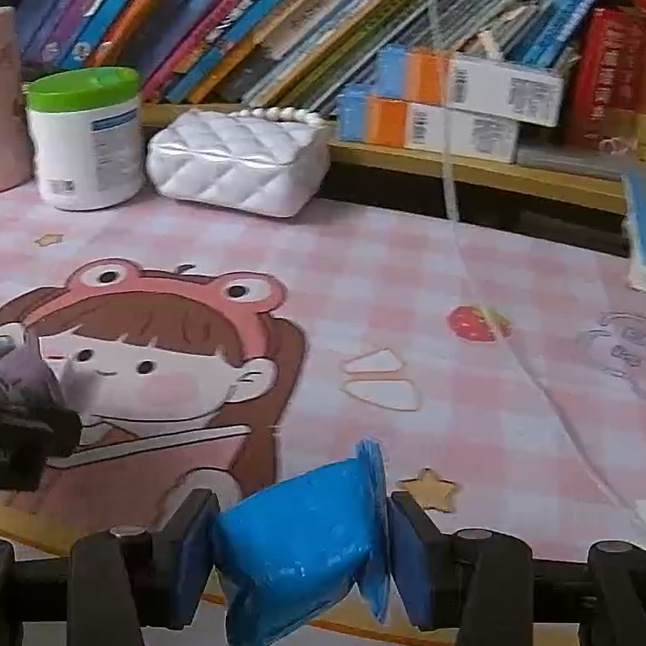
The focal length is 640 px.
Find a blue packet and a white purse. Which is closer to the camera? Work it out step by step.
Blue packet: at (308, 536), depth: about 12.0 cm
White purse: at (260, 162), depth: about 43.0 cm
Comparison: 12.0 < 43.0
Closer: blue packet
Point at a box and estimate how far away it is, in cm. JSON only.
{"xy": [370, 120], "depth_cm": 49.2}
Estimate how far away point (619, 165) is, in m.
0.48
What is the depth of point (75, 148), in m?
0.44
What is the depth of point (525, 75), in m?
0.44
